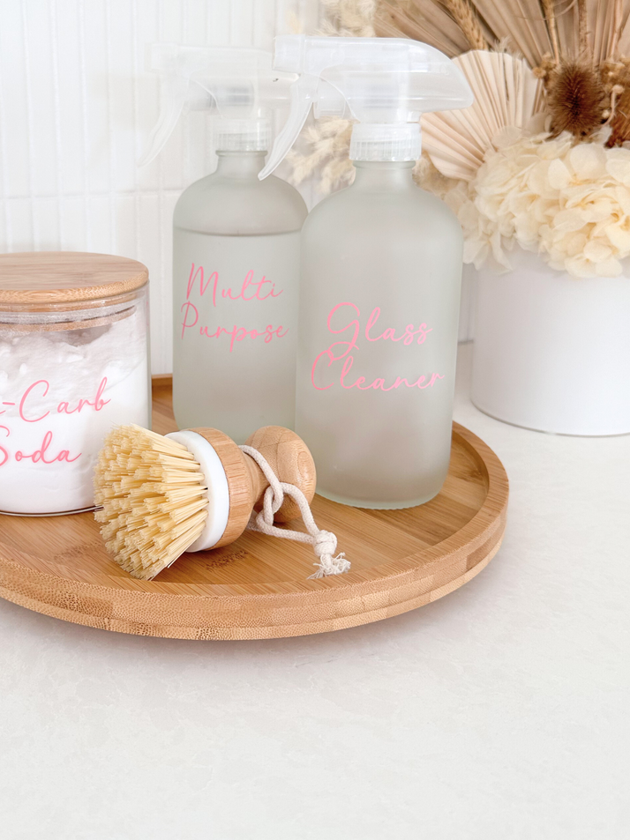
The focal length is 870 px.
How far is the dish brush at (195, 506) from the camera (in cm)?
42.9
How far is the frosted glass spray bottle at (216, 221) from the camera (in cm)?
57.5
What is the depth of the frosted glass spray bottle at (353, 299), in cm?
49.2
